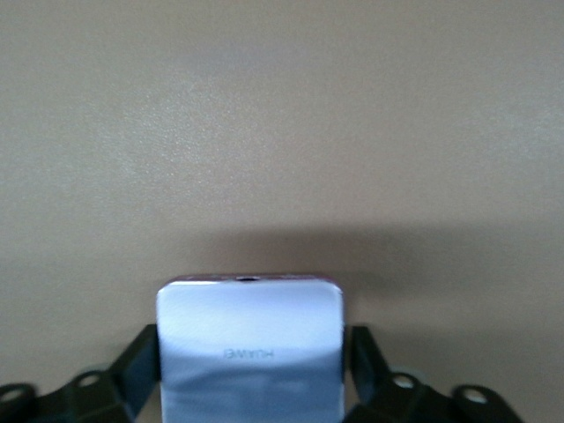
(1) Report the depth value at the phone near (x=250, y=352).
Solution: 0.132 m
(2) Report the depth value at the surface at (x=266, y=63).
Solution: 0.149 m
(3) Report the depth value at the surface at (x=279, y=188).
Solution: 0.150 m
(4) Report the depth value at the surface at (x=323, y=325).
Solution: 0.132 m
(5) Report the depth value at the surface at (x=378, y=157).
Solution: 0.150 m
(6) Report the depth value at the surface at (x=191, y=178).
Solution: 0.150 m
